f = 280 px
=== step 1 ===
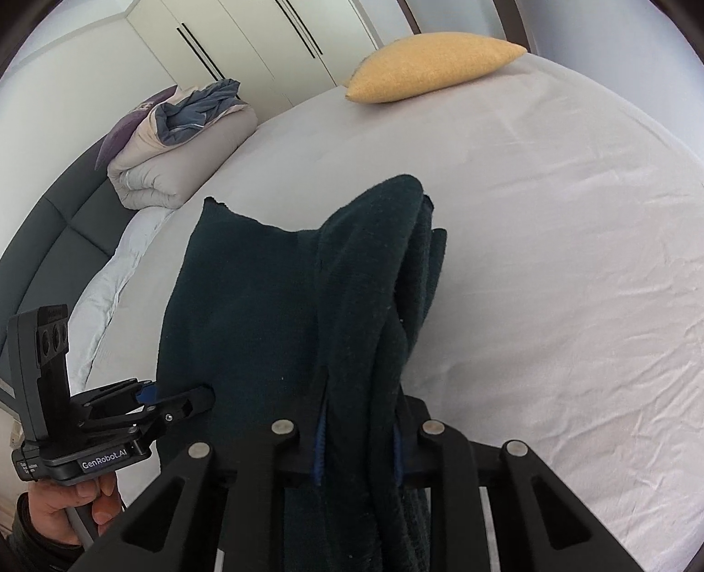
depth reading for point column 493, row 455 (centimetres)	6.0
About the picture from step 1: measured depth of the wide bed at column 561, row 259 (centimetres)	17.0
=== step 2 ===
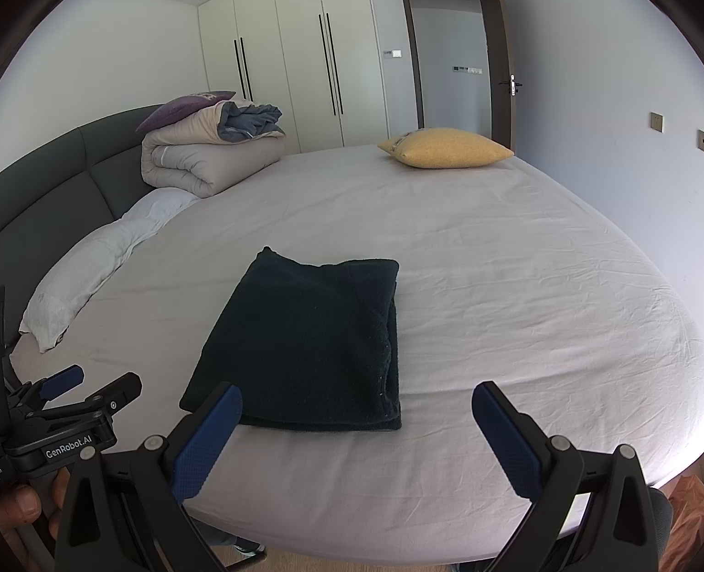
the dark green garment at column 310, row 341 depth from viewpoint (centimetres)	28.2
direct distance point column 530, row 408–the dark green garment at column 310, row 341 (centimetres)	23.3
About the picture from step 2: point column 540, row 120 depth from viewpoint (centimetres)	146.5
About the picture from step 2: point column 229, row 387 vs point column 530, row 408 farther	point column 530, row 408
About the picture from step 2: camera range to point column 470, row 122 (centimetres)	302.2
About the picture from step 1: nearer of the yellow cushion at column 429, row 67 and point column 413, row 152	point column 413, row 152
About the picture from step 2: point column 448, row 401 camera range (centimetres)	24.2
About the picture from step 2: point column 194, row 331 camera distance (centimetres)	38.6
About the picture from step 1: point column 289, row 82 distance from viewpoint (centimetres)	167.8
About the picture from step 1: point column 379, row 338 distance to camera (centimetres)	9.8
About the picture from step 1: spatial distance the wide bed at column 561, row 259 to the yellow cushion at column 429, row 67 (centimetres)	49.9
